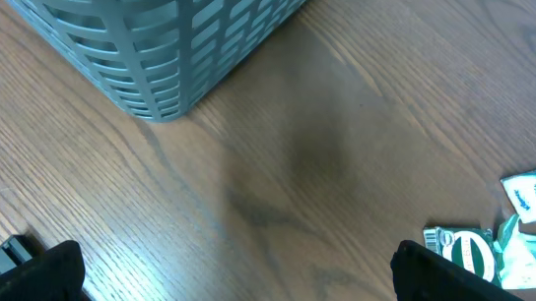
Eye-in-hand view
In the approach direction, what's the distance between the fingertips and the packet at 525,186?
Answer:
23.2 centimetres
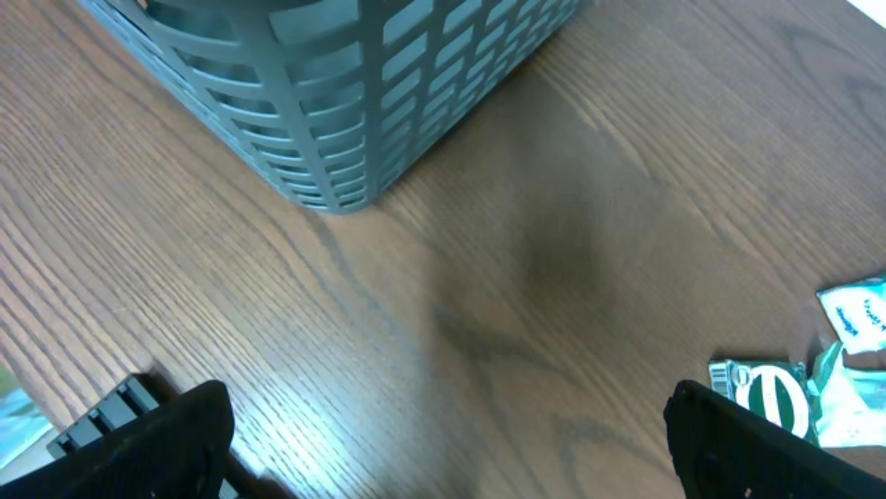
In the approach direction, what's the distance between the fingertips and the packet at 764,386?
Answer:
18.1 centimetres
